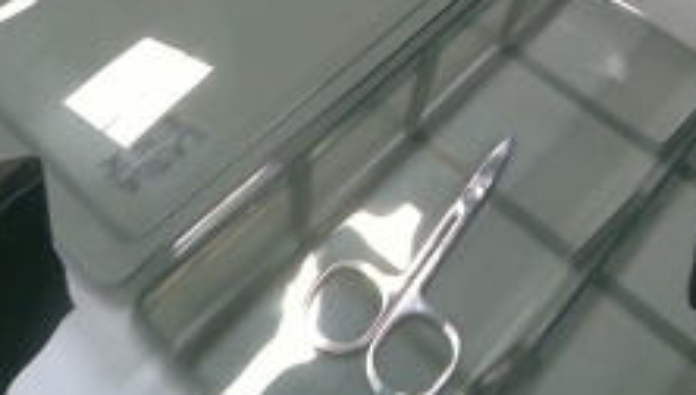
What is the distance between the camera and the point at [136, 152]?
It's about 195 millimeters away.
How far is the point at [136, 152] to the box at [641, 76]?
Approximately 163 millimeters.
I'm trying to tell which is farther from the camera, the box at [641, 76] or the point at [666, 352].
The box at [641, 76] is further.
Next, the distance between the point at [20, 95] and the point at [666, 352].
Straight line: 196 millimeters.
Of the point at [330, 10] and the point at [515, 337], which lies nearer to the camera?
The point at [515, 337], I think.
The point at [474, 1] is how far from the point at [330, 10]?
My estimate is 51 millimeters.
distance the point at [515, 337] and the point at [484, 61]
I'd say 90 millimeters.
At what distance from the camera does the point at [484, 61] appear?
The camera is 222 millimeters from the point at [484, 61].
